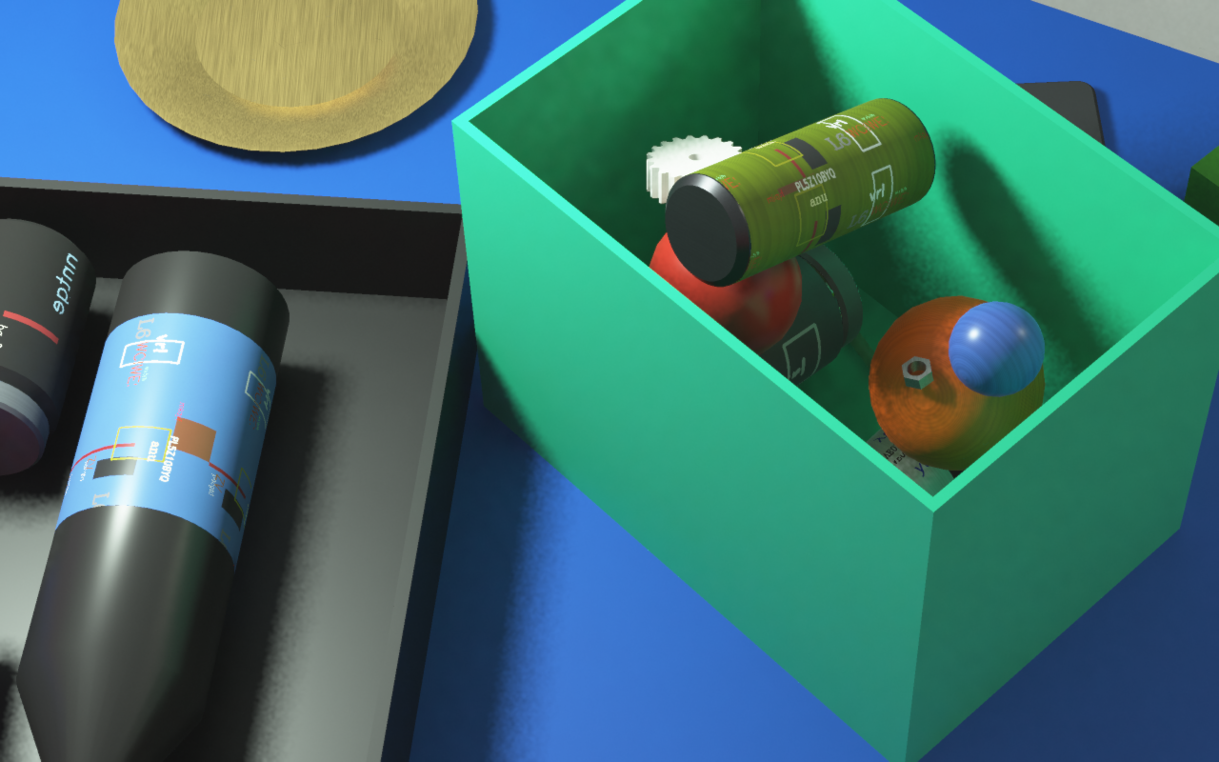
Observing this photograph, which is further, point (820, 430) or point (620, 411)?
point (620, 411)

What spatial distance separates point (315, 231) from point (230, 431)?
0.147 metres

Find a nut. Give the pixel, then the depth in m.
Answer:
(914,367), 1.257 m

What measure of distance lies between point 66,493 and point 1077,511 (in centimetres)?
48.0

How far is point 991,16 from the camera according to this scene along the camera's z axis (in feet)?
5.206

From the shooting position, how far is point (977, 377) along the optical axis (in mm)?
1220

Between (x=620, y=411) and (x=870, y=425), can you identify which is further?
(x=870, y=425)

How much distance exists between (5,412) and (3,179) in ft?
0.477

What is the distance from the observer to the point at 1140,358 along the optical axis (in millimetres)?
1183

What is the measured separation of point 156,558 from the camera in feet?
4.182

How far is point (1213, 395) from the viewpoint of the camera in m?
1.420

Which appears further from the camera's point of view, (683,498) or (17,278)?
(17,278)

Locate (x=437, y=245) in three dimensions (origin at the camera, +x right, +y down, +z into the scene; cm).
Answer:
(-9.0, -7.1, 143.4)

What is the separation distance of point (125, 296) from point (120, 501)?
5.37 inches

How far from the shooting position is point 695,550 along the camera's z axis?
1.327m

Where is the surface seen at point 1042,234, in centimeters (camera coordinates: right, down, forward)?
(20.5, -6.9, 130.3)

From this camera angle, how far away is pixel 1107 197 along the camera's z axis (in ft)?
4.085

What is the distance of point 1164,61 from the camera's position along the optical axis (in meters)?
1.562
